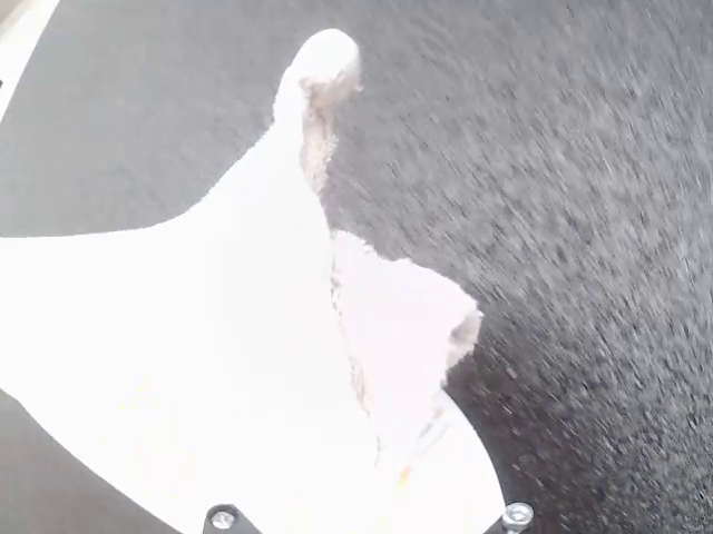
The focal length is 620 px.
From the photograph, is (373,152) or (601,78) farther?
(373,152)

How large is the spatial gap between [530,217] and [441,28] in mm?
83

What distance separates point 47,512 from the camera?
284mm

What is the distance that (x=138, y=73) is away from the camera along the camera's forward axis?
1.148ft

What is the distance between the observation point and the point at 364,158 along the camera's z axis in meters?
0.21

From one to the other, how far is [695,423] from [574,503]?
1.43 inches

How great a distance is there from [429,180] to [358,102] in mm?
49

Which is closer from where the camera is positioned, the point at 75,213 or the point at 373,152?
the point at 373,152

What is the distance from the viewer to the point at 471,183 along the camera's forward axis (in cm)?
17.7

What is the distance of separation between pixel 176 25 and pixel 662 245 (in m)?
0.32

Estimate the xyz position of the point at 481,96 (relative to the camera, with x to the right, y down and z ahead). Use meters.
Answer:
(0.037, -0.057, 0.183)

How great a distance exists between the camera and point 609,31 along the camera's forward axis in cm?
15.9

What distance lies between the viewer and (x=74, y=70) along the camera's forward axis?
45.7cm

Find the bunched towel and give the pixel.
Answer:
[223,312]

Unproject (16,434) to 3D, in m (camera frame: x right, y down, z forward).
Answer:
(-0.231, 0.103, 0.332)

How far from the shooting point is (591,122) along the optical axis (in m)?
0.16

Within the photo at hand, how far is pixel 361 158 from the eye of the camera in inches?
8.13

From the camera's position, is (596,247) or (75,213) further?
(75,213)
